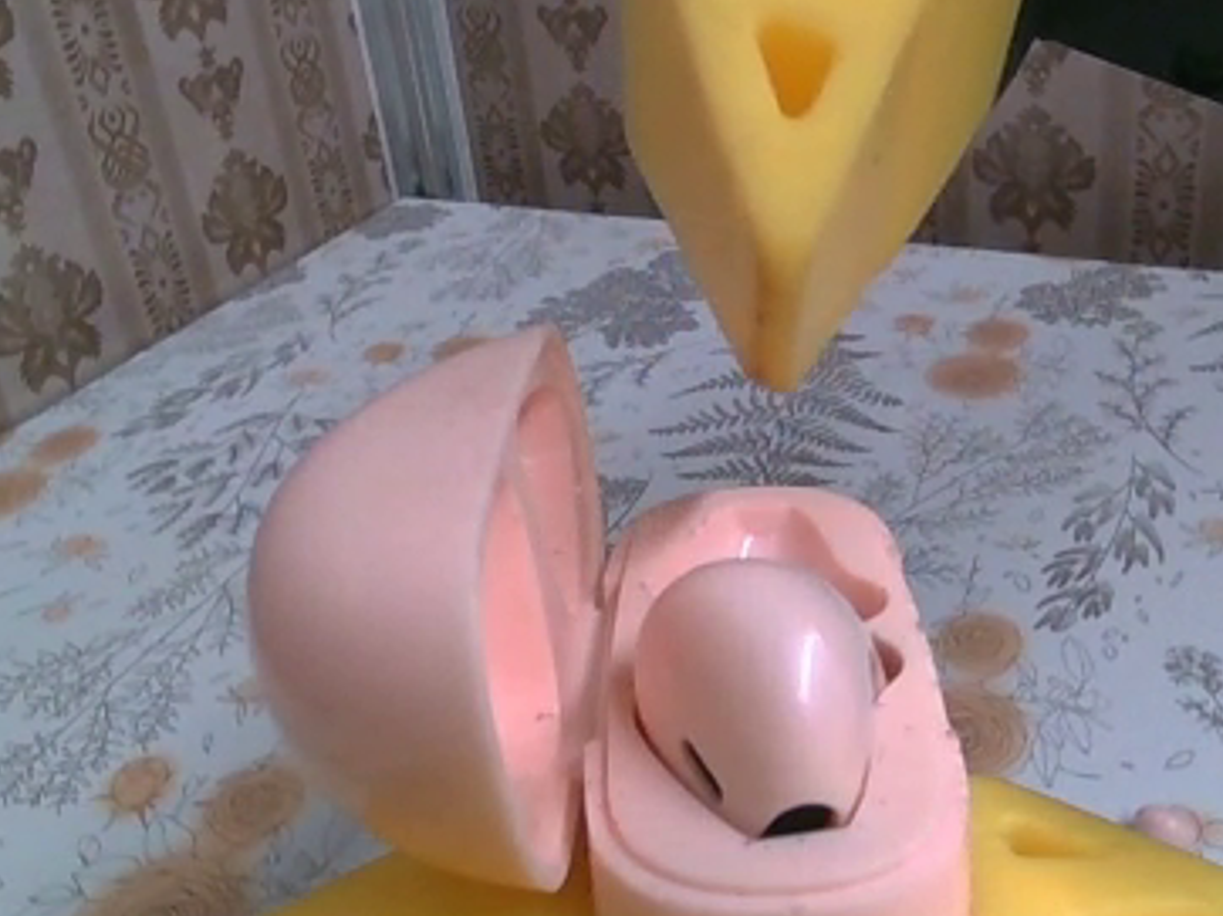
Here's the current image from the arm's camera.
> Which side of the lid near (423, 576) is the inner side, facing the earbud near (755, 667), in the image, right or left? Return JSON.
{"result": "right"}
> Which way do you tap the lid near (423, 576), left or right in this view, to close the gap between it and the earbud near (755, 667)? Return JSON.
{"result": "right"}
